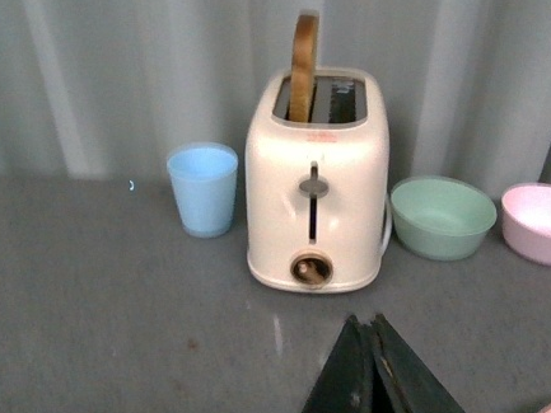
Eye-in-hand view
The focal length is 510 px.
Point 37,196 is how far from the camera?
Answer: approx. 69.5cm
Looking at this photo, what's the depth of point 148,304?
Answer: approx. 50.5cm
If I'm looking through this camera, how far away is point 122,250?
Answer: approx. 58.3cm
What depth does the camera see point 163,83 at?
Answer: approx. 63.7cm
How far is point 489,186 from me, looking through this camera?
Answer: approx. 65.6cm
What distance separates point 124,207 from the camera?
Answer: approx. 66.6cm
Could you check if point 237,61 is closer to the camera than 30cm? Return a boolean.
Answer: false
